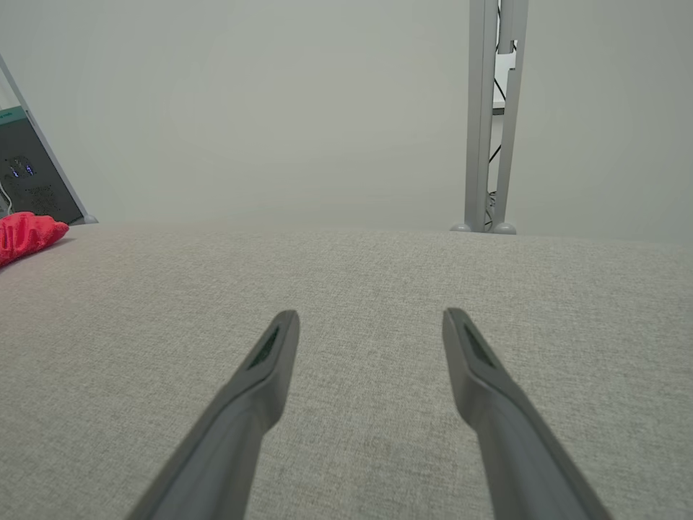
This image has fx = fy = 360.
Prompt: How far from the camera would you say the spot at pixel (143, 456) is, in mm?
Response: I'd say 164 mm.

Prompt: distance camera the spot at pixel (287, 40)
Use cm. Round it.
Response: 55 cm or so.

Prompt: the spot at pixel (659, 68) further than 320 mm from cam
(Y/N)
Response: Y

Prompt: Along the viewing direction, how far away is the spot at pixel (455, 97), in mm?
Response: Its depth is about 509 mm.

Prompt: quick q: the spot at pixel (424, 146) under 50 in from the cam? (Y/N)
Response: Y

